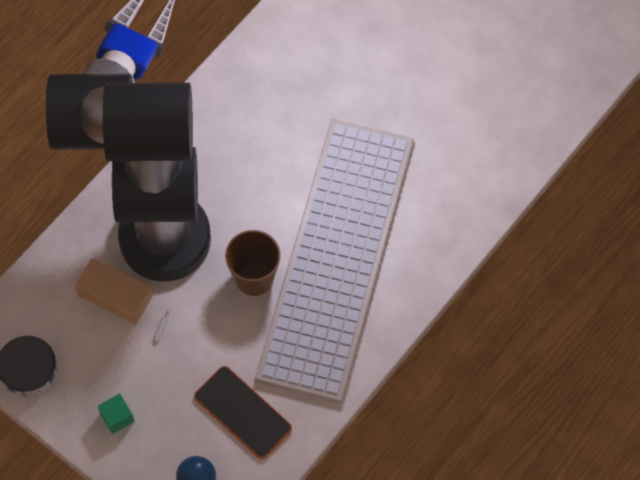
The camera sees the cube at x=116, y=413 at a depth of two hundred sixty-five centimetres.
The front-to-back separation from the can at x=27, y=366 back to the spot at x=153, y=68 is one hundred twelve centimetres.
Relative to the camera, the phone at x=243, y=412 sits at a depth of two hundred sixty-eight centimetres.
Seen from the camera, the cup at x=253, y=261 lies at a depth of two hundred seventy-eight centimetres.
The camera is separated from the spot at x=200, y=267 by two hundred seventy-eight centimetres.
